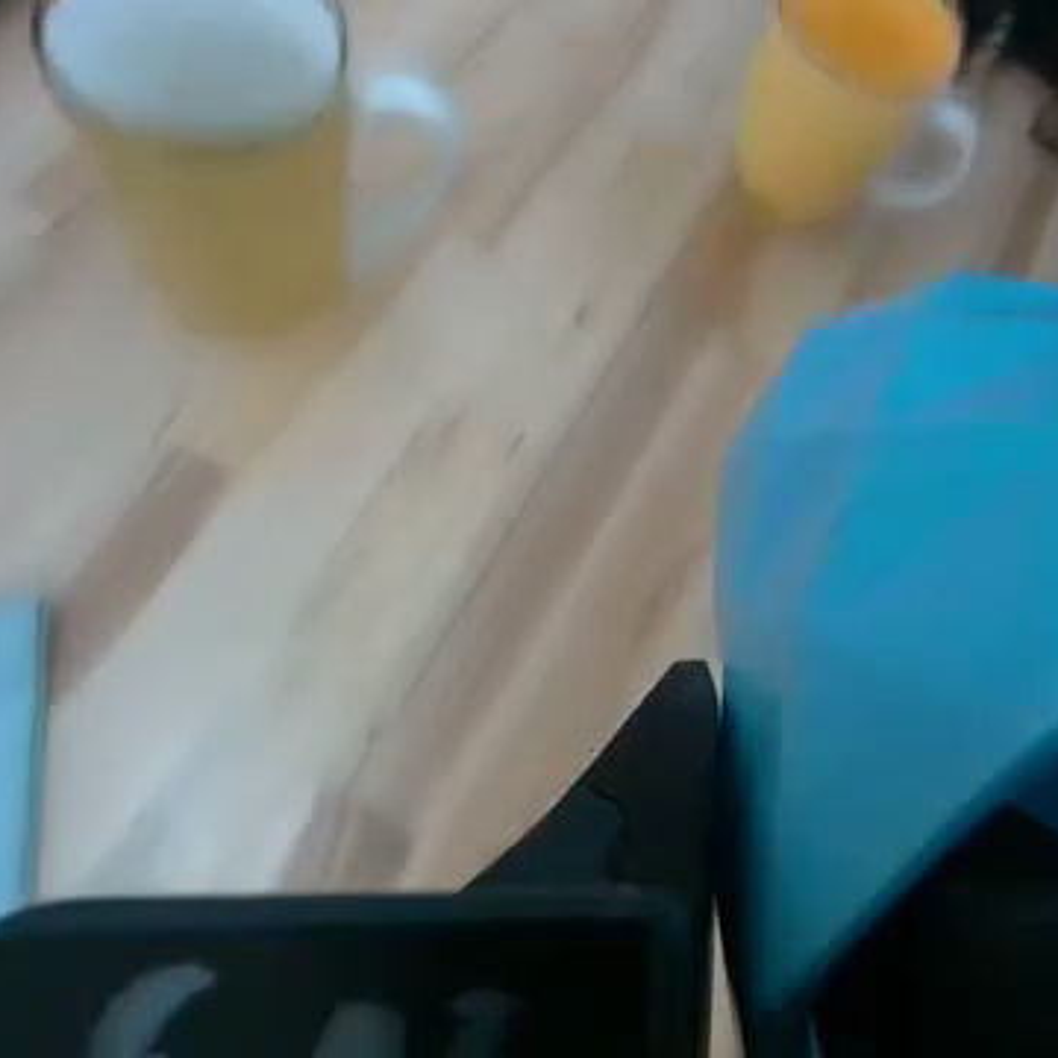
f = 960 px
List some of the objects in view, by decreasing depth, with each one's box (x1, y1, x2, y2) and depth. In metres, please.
yellow mug: [735, 9, 982, 223]; 0.436 m
yellow mug: [32, 0, 461, 335]; 0.296 m

